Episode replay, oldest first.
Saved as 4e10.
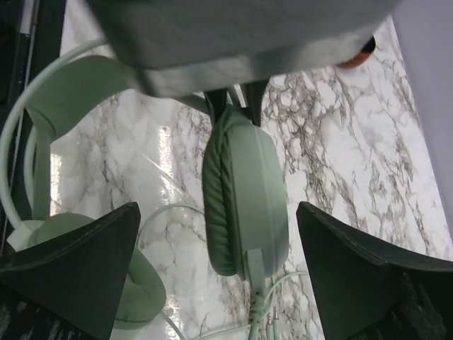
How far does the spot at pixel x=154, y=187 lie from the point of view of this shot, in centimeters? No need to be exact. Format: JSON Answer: {"answer_cm": 38}
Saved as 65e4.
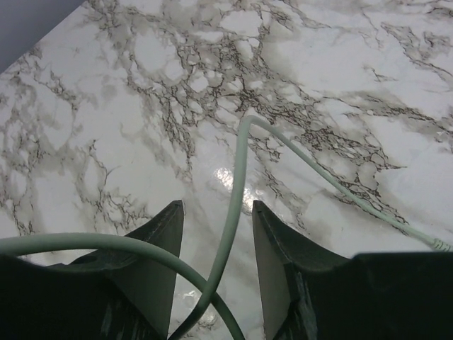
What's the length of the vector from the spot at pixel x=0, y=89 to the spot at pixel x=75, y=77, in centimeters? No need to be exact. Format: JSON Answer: {"answer_cm": 14}
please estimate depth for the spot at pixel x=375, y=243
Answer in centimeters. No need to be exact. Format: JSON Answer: {"answer_cm": 22}
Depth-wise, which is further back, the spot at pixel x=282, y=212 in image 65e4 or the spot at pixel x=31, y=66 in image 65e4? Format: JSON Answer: {"answer": "spot at pixel x=31, y=66 in image 65e4"}
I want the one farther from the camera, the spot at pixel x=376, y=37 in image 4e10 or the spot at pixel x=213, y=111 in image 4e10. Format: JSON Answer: {"answer": "spot at pixel x=376, y=37 in image 4e10"}
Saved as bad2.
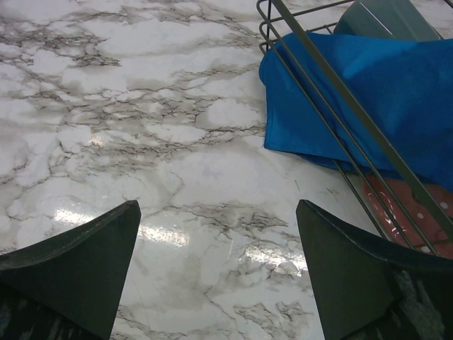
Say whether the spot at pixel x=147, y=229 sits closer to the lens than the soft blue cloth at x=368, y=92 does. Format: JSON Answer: {"answer": false}
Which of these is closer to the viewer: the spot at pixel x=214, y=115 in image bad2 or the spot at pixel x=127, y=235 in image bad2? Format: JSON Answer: {"answer": "spot at pixel x=127, y=235 in image bad2"}
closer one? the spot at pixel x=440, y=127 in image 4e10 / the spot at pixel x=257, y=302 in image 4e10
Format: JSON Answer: {"answer": "spot at pixel x=257, y=302 in image 4e10"}
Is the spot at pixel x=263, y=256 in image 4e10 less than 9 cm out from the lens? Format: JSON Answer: {"answer": false}
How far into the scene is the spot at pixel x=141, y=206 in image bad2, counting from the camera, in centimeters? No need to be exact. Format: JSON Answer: {"answer_cm": 31}
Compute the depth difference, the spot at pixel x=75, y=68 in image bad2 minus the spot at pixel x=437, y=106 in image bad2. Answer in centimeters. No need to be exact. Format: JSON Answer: {"answer_cm": 20}
